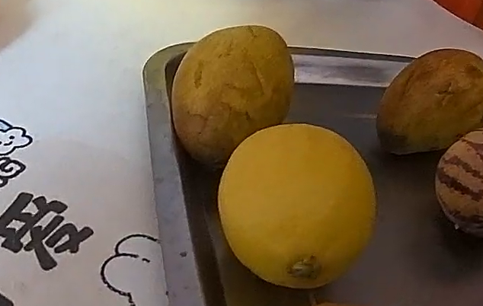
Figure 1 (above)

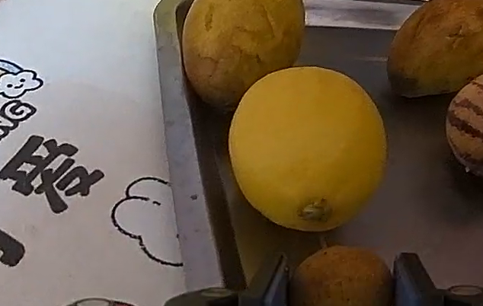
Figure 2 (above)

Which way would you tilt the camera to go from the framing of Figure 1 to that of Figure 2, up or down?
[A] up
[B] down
B
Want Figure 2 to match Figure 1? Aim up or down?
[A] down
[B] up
B
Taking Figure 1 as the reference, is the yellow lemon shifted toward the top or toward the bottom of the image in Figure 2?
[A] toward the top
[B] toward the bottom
A
